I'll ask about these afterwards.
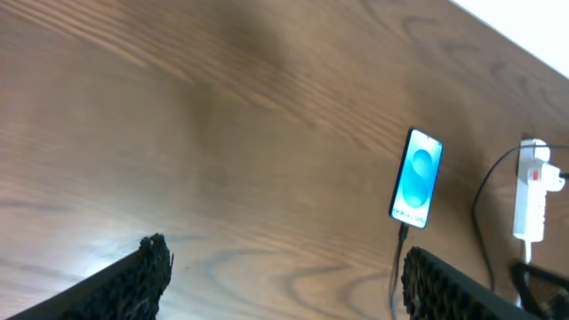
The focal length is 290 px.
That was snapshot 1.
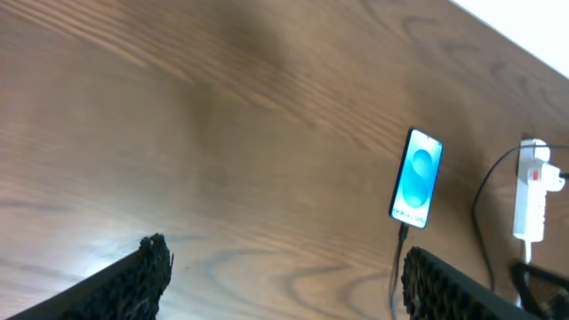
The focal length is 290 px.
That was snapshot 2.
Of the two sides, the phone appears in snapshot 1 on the right.
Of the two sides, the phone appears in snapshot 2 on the right.
